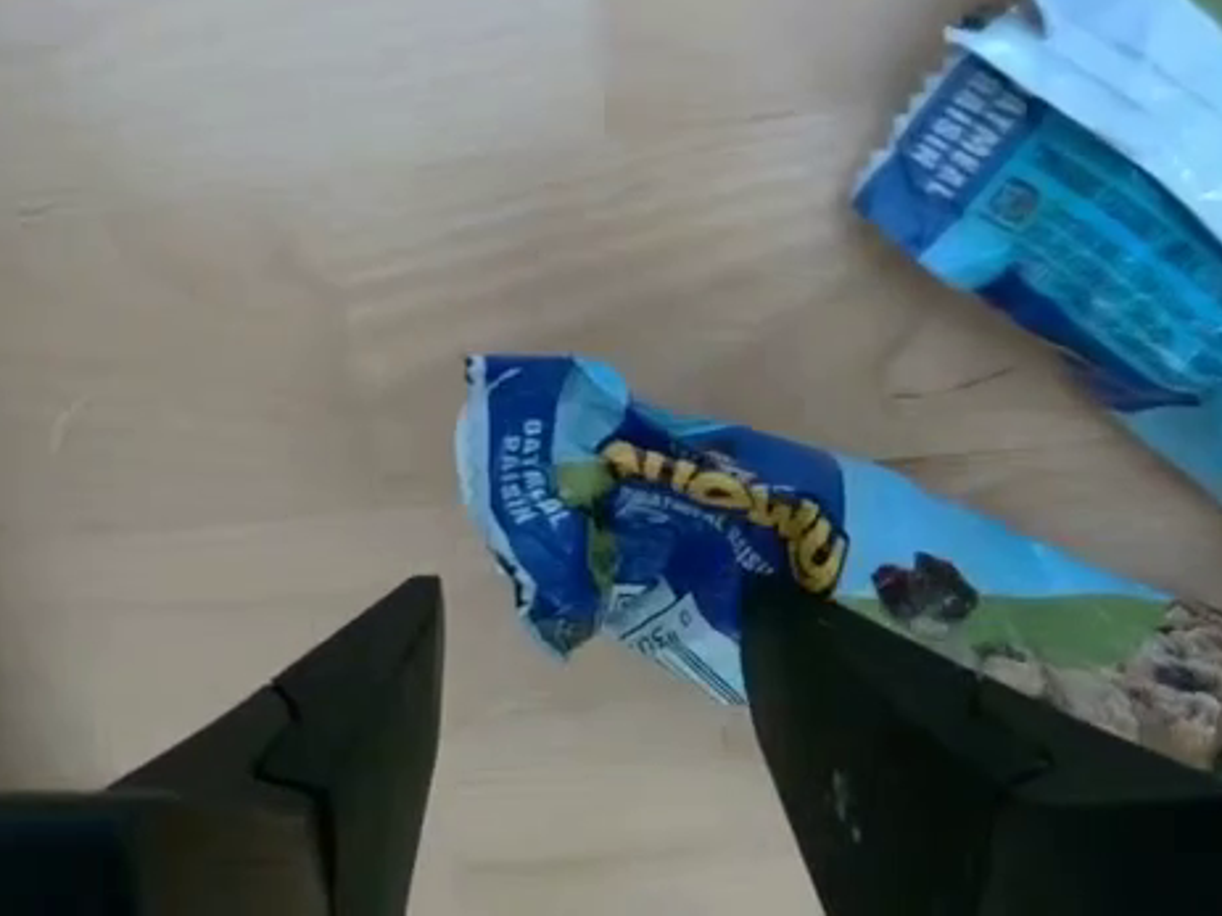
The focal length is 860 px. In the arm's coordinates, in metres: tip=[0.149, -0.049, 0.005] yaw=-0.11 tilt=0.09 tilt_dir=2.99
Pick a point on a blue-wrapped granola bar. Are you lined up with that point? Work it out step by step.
Blue-wrapped granola bar: at (671, 537)
Spot straight below the gripper: (585, 599)
Gap right in the picture ~ 0.010 m
Gap up in the picture ~ 0.011 m
Picture right, in the arm's axes = (cos(yaw), sin(yaw)) = (cos(-0.11), sin(-0.11)) = (0.994, -0.110)
Picture up, in the arm's axes = (-sin(yaw), cos(yaw)) = (0.110, 0.994)
Move = gap right * picture right + gap up * picture up = 0.010 * (0.994, -0.110) + 0.011 * (0.110, 0.994) = (0.011, 0.010) m
New position = tip + move = (0.149, -0.049) + (0.011, 0.010) = (0.160, -0.039) m
Length of the move = sqrt(0.011**2 + 0.010**2) = 0.015 m
Lined up (within 0.02 m)? 0.015 < 0.02, so yes
